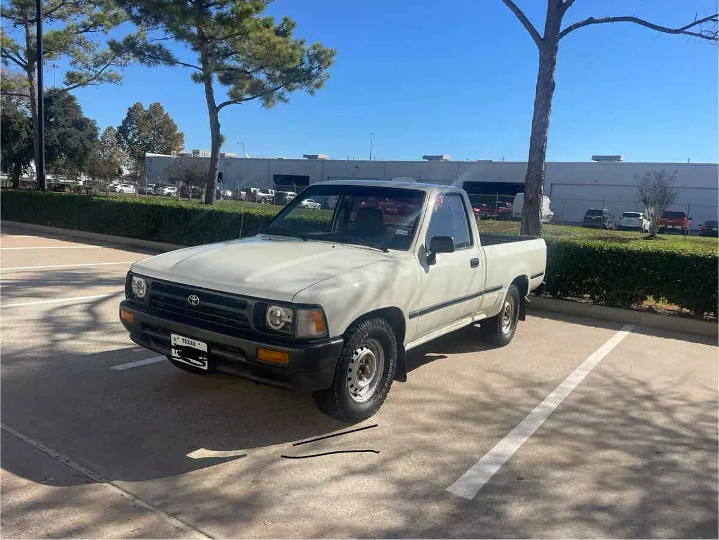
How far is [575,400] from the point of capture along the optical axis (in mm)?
5023

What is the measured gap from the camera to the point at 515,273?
648 cm

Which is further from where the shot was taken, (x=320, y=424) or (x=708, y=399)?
(x=708, y=399)

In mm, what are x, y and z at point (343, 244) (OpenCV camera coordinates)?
(-142, -217, 4691)

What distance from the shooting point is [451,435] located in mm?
4125

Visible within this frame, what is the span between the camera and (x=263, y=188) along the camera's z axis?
48938mm

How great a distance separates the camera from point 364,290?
3.86 m

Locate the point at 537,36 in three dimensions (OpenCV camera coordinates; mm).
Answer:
(3639, -4787, 11148)

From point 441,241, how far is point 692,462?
8.01ft

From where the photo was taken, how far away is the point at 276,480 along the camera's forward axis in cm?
333

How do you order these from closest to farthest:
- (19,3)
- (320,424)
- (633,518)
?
(633,518) < (320,424) < (19,3)

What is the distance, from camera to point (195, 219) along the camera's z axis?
14047 millimetres

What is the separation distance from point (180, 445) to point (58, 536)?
1.06 m

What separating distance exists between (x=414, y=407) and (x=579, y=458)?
1337 mm

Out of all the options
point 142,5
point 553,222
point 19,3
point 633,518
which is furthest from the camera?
point 553,222

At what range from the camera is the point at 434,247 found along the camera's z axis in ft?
14.9

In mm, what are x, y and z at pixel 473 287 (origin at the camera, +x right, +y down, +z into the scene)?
(1140, 173, 5434)

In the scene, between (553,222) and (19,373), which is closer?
(19,373)

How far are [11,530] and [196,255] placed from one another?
2206 mm

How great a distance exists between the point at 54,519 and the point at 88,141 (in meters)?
44.9

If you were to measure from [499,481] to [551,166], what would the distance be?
38.5 metres

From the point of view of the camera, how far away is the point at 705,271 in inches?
328
